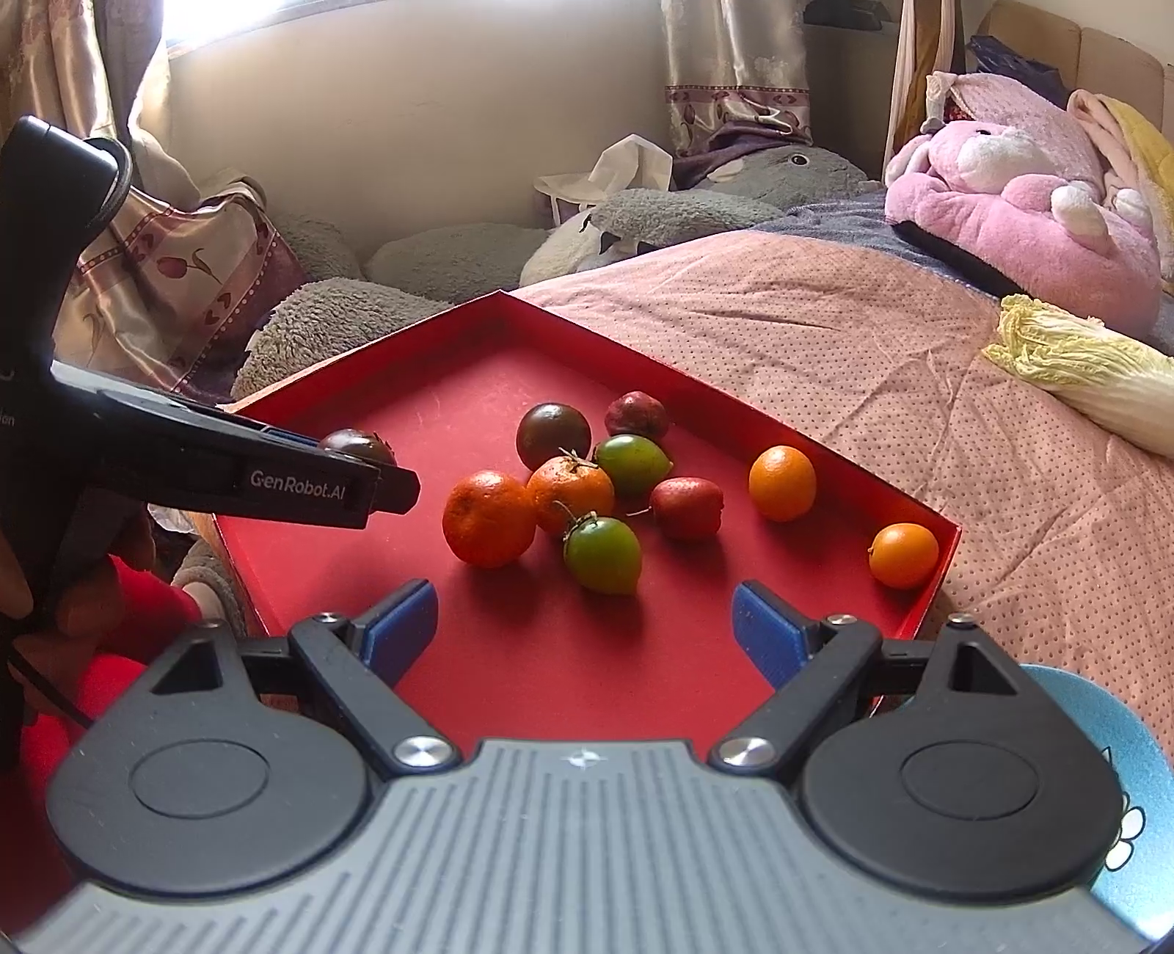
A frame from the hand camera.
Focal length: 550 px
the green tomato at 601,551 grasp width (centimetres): 3
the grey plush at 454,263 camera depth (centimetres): 103
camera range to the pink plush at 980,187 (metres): 0.44
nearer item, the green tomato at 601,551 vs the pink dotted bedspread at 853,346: green tomato
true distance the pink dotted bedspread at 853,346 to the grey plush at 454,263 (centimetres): 86
